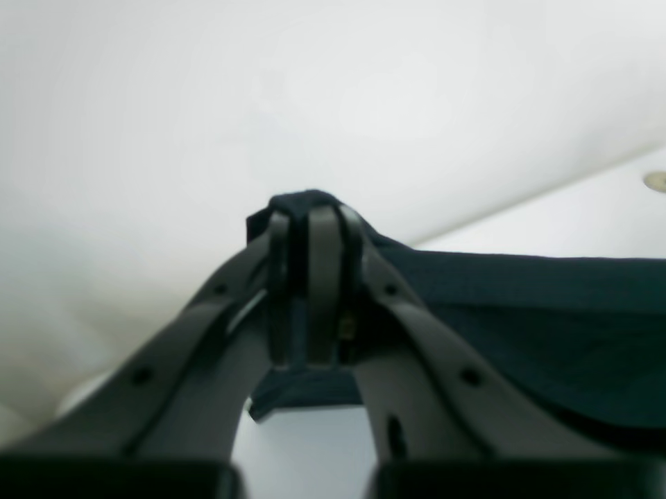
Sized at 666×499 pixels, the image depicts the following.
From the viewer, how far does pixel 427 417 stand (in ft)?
0.212

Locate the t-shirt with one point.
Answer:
[553,333]

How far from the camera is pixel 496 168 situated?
2.071 ft

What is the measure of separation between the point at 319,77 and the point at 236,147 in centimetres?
13.3

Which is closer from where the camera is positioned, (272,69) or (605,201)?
(272,69)

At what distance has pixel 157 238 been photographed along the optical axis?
0.510 m

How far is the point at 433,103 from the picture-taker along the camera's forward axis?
52.5 centimetres

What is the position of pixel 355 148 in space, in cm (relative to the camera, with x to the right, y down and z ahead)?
(3.0, -14.0, 52.6)

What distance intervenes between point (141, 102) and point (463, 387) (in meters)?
0.457

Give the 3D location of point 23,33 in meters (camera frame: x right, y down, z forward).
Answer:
(-0.294, -0.205, 0.338)

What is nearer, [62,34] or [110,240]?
[62,34]

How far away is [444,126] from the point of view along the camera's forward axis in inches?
21.70

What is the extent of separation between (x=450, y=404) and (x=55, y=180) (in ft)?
1.685

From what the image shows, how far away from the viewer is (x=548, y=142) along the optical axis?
25.06 inches

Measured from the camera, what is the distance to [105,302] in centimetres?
54.6

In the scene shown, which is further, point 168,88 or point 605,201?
point 605,201

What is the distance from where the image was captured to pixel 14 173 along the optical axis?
40.5 centimetres

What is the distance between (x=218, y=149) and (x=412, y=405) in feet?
1.480
